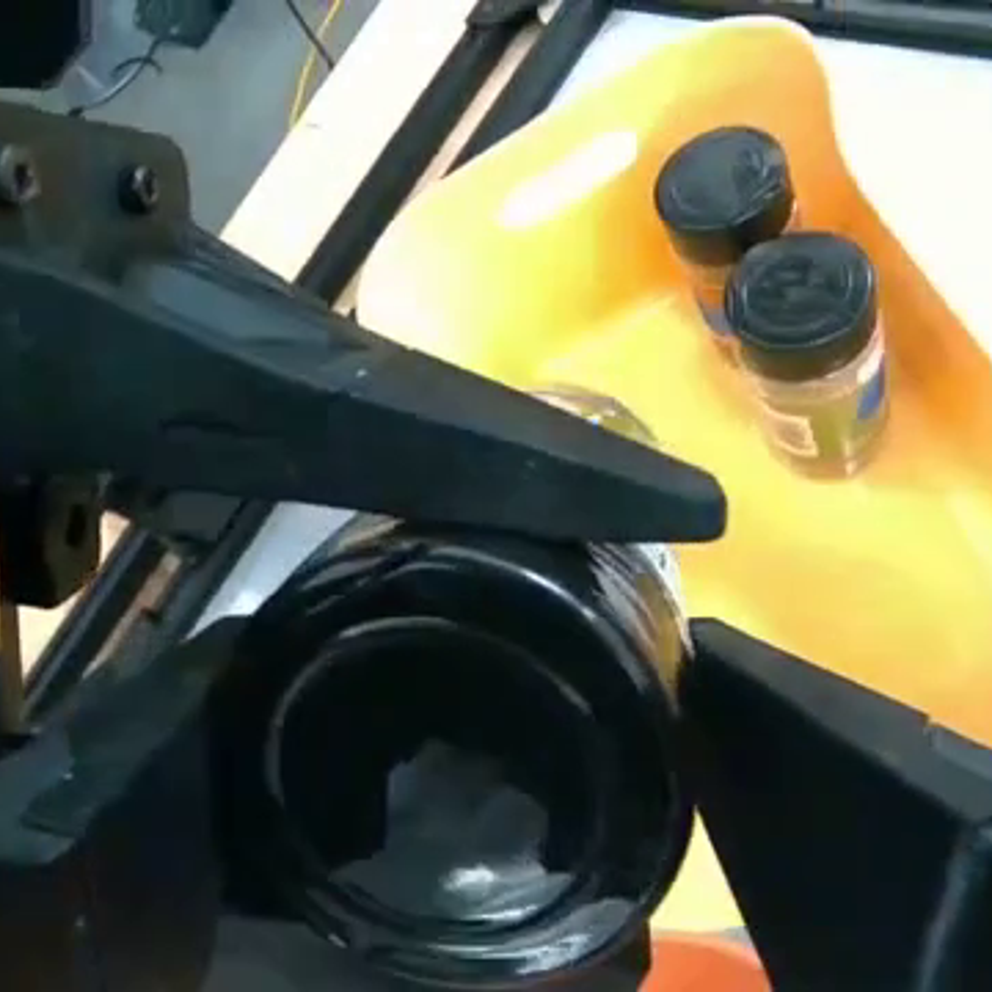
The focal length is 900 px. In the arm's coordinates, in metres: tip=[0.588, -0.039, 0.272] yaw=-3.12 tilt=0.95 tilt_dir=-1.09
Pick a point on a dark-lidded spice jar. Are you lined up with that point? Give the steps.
Dark-lidded spice jar: at (442, 726)
Where the gripper would land if lowered straight down: (475, 649)
Error right in the picture ≈ 0.007 m, ignoring height (the point only appears left of the landing spot because of the viewpoint)
Error up in the picture ≈ -0.014 m
Picture right, in the arm's axes = (cos(yaw), sin(yaw)) = (cos(-3.12), sin(-3.12)) = (-1.000, -0.022)
Picture up, in the arm's axes = (-sin(yaw), cos(yaw)) = (0.022, -1.000)
Move = error right × picture right + error up × picture up = 0.007 × (-1.000, -0.022) + (-0.014) × (0.022, -1.000) = (-0.007, 0.014) m
Target = tip + move = (0.588, -0.039) + (-0.007, 0.014) = (0.581, -0.025) m
Length of the move = √((-0.007)² + 0.014²) = 0.016 m
Lined up (within 0.02 m)? 0.016 < 0.02, so yes
